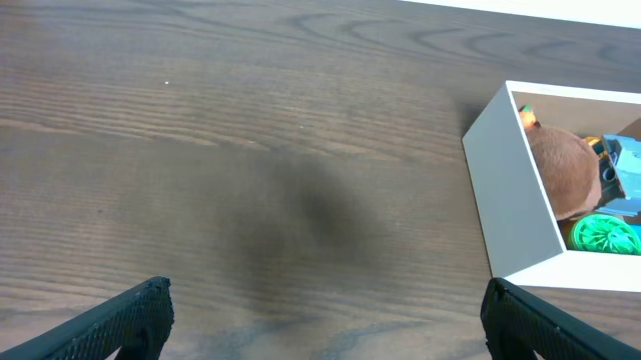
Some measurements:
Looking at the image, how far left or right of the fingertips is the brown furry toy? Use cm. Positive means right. 23.3
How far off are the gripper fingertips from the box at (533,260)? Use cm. 25.6
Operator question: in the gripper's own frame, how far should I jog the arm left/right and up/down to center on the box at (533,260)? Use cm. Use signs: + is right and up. (17.9, -11.0)
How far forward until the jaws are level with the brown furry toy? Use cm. 21.6
